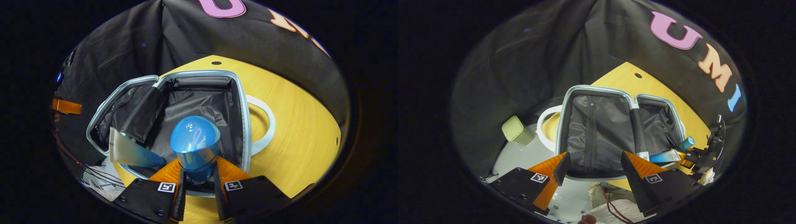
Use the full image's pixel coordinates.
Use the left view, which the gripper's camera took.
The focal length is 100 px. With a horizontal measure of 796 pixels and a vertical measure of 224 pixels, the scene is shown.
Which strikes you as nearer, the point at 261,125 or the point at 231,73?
the point at 261,125

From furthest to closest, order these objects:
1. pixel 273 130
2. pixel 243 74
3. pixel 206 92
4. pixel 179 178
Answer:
pixel 243 74 > pixel 206 92 > pixel 273 130 > pixel 179 178

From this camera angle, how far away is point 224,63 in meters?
0.47

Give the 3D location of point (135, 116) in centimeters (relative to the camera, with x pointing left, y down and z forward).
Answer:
(12.9, 0.2, 17.6)

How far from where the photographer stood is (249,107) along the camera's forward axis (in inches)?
10.17

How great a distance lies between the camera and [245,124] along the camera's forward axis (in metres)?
0.15

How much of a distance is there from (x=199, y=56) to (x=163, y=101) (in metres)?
0.63

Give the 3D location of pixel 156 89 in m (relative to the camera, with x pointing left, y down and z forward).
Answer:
(0.108, -0.076, 0.238)

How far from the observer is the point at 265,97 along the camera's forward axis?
0.904 feet

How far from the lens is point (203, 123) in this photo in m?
0.08

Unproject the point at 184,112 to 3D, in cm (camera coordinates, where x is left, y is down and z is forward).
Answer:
(3.5, -1.1, 25.7)

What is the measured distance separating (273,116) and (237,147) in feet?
0.36

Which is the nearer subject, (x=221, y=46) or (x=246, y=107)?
(x=246, y=107)

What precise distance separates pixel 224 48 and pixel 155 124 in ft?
1.95

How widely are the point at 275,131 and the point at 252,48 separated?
463 millimetres

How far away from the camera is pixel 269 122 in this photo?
6.30 inches

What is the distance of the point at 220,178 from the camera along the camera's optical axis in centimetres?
8.0

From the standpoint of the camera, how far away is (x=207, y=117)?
240mm

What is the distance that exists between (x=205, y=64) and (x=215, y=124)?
1.420ft

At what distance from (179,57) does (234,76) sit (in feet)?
2.58

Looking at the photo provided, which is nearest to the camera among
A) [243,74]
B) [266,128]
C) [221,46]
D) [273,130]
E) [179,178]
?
[179,178]

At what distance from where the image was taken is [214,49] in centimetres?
51.1

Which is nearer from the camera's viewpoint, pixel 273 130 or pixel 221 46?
pixel 273 130
